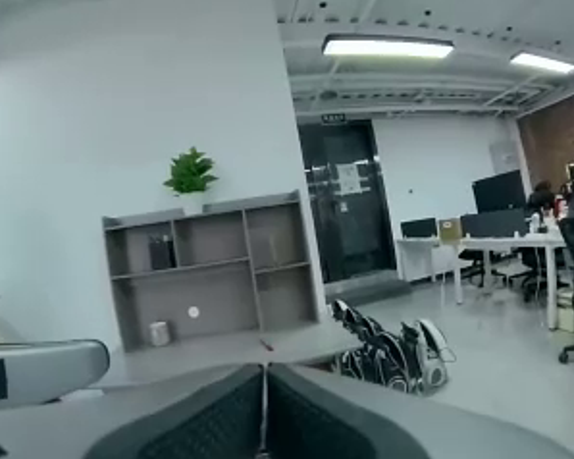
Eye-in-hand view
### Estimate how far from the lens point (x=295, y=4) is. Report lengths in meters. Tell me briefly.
Looks like 1.93 metres.

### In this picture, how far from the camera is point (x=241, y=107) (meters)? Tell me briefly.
I'd estimate 1.33 metres.

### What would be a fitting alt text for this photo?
A robot's-eye view of an office with a grey shelved desk against a white wall, a dark door and workstations in the background.

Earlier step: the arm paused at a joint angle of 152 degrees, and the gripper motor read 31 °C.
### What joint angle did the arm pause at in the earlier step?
152 degrees

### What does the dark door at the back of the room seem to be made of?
It seems to be made mostly of dark glass in a dark frame.

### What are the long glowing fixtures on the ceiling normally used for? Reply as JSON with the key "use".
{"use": "lighting the room"}

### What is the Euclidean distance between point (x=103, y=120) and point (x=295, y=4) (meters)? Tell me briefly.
My estimate is 1.72 metres.

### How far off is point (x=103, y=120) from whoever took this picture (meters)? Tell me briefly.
1.22 metres, roughly.

